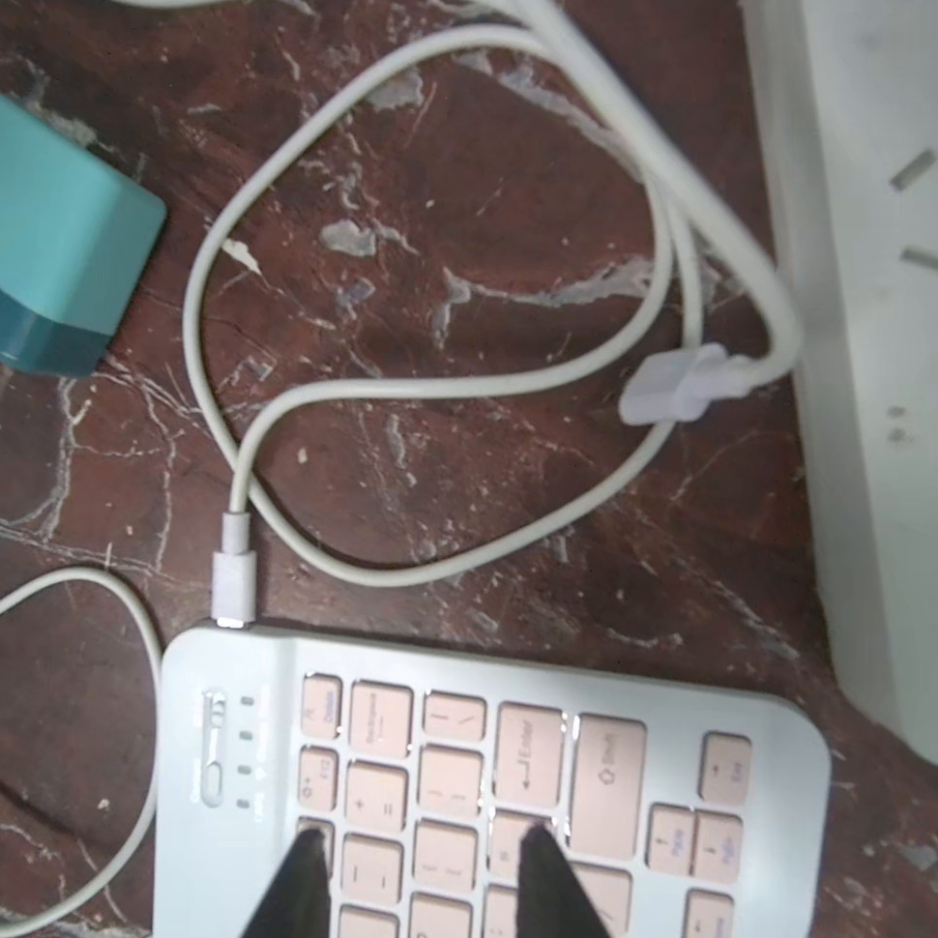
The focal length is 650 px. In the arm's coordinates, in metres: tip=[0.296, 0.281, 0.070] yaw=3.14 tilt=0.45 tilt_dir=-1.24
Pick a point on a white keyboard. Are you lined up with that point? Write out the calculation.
White keyboard: at (411, 750)
Where the gripper would land: (458, 723)
Gap right in the picture ≈ -0.011 m
Gap up in the picture ≈ -0.008 m
Picture right, in the arm's axes = (cos(yaw), sin(yaw)) = (cos(3.14), sin(3.14)) = (-1.000, 0.002)
Picture up, in the arm's axes = (-sin(yaw), cos(yaw)) = (-0.002, -1.000)
Move = gap right × picture right + gap up × picture up = -0.011 × (-1.000, 0.002) + (-0.008) × (-0.002, -1.000) = (0.011, 0.008) m
Goal = tip + move = (0.296, 0.281) + (0.011, 0.008) = (0.307, 0.289) m
Length of the move = √(0.011² + 0.008²) = 0.014 m
Lined up (within 0.02 m)? 0.014 < 0.02, so yes
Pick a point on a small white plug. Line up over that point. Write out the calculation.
Small white plug: at (657, 399)
Where the gripper would land: (458, 723)
Gap right in the picture ≈ 0.038 m
Gap up in the picture ≈ 0.065 m
Picture right, in the arm's axes = (cos(yaw), sin(yaw)) = (cos(3.14), sin(3.14)) = (-1.000, 0.002)
Picture up, in the arm's axes = (-sin(yaw), cos(yaw)) = (-0.002, -1.000)
Move = gap right × picture right + gap up × picture up = 0.038 × (-1.000, 0.002) + 0.065 × (-0.002, -1.000) = (-0.038, -0.065) m
Goal = tip + move = (0.296, 0.281) + (-0.038, -0.065) = (0.258, 0.216) m
Length of the move = √((-0.038)² + (-0.065)²) = 0.075 m
Lined up already (within 0.02 m)? 0.075 ≥ 0.02, so no
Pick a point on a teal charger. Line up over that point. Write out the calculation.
Teal charger: at (24, 243)
Where the gripper would land: (458, 723)
Gap right in the picture ≈ -0.088 m
Gap up in the picture ≈ 0.096 m
Picture right, in the arm's axes = (cos(yaw), sin(yaw)) = (cos(3.14), sin(3.14)) = (-1.000, 0.002)
Picture up, in the arm's axes = (-sin(yaw), cos(yaw)) = (-0.002, -1.000)
Move = gap right × picture right + gap up × picture up = -0.088 × (-1.000, 0.002) + 0.096 × (-0.002, -1.000) = (0.088, -0.096) m
Goal = tip + move = (0.296, 0.281) + (0.088, -0.096) = (0.384, 0.185) m
Length of the move = √(0.088² + (-0.096)²) = 0.130 m
Lined up already (within 0.02 m)? 0.130 ≥ 0.02, so no
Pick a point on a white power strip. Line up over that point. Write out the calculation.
White power strip: at (927, 73)
Where the gripper would land: (458, 723)
Gap right in the picture ≈ 0.077 m
Gap up in the picture ≈ 0.112 m
Picture right, in the arm's axes = (cos(yaw), sin(yaw)) = (cos(3.14), sin(3.14)) = (-1.000, 0.002)
Picture up, in the arm's axes = (-sin(yaw), cos(yaw)) = (-0.002, -1.000)
Move = gap right × picture right + gap up × picture up = 0.077 × (-1.000, 0.002) + 0.112 × (-0.002, -1.000) = (-0.077, -0.112) m
Goal = tip + move = (0.296, 0.281) + (-0.077, -0.112) = (0.219, 0.169) m
Length of the move = √((-0.077)² + (-0.112)²) = 0.136 m
Lined up already (within 0.02 m)? 0.136 ≥ 0.02, so no
